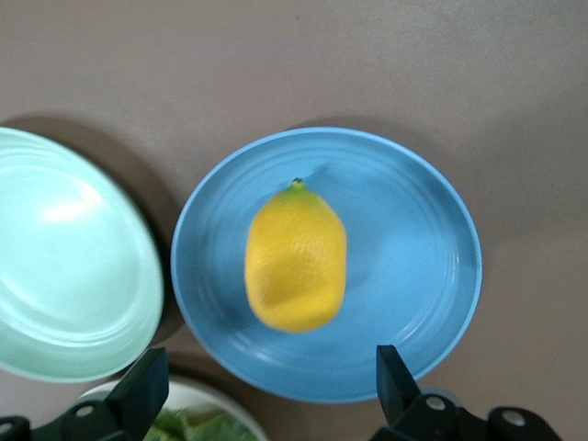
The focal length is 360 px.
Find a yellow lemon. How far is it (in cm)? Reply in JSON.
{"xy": [296, 257], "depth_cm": 19.0}
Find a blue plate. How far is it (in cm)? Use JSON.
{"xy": [413, 239], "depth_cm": 22.6}
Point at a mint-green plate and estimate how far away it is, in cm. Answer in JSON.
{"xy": [64, 276], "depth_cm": 27.0}
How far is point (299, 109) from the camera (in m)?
0.218
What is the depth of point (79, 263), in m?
0.265
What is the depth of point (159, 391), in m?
0.139
